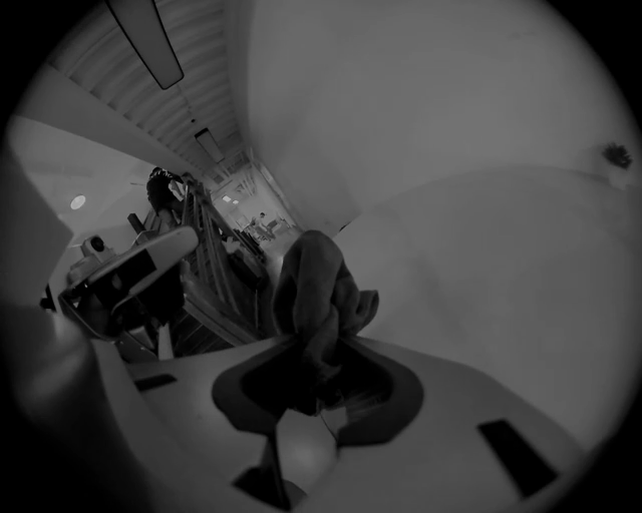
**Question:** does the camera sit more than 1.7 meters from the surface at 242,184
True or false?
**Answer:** true

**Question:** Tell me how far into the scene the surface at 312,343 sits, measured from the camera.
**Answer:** approximately 0.09 meters

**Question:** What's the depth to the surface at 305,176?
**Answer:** approximately 1.43 meters

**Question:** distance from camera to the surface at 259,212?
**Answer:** approximately 3.73 meters

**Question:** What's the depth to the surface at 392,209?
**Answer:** approximately 0.39 meters

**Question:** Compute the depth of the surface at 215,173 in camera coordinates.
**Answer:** approximately 2.87 meters

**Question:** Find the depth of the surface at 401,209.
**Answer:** approximately 0.36 meters

